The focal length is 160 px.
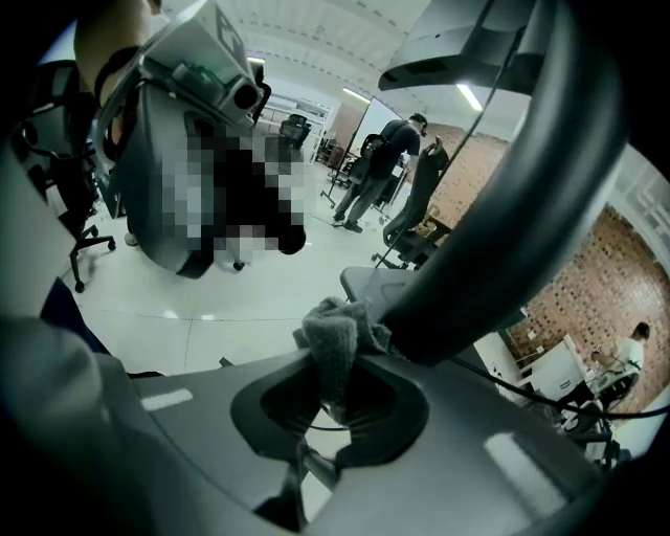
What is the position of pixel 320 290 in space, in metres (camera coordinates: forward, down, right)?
(1.053, 0.153, -0.101)

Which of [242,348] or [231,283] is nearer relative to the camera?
[242,348]

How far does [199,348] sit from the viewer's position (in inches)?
19.72

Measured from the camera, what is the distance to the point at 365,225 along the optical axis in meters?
2.365

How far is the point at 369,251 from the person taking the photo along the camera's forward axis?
1.780 meters

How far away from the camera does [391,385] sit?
0.062m

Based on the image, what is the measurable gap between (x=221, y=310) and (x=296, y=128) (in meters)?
2.845

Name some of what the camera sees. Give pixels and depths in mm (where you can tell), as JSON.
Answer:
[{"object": "pole", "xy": [503, 231]}, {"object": "small grey cloth", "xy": [337, 339], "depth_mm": 82}]

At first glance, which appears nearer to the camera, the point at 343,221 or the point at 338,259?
the point at 338,259

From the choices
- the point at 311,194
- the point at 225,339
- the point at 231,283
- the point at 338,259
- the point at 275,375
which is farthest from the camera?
the point at 311,194

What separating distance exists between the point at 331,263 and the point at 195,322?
3.366 ft

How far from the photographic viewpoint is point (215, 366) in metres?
0.483

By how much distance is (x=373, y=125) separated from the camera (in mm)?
1875

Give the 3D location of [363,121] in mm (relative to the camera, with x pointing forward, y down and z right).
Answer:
(1846, -2173, 414)

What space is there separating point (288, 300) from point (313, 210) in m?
1.480

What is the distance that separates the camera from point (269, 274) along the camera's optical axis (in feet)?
3.193

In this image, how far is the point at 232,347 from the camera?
0.576 m

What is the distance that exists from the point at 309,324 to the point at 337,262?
1303 millimetres
